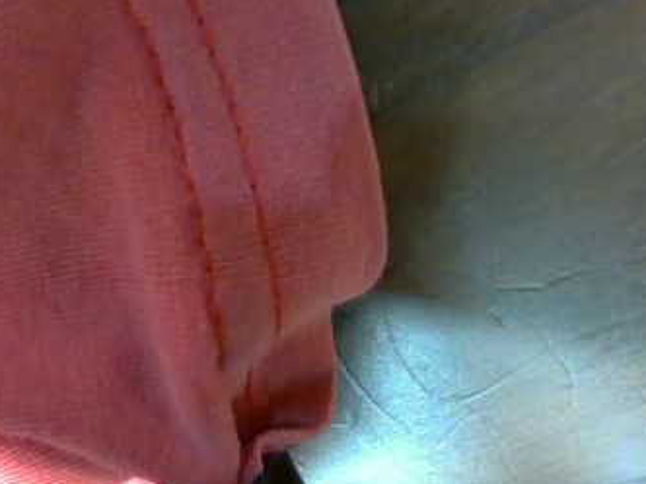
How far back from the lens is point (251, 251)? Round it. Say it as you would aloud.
Eight centimetres.

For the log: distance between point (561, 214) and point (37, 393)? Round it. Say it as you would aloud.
Seven centimetres.

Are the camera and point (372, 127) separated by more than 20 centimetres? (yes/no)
No.

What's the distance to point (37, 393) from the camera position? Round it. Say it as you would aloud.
Eight centimetres.

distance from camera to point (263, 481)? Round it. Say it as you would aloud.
Eight centimetres.

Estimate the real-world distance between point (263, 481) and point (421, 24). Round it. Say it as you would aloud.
Six centimetres.

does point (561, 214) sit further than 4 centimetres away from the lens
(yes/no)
Yes.

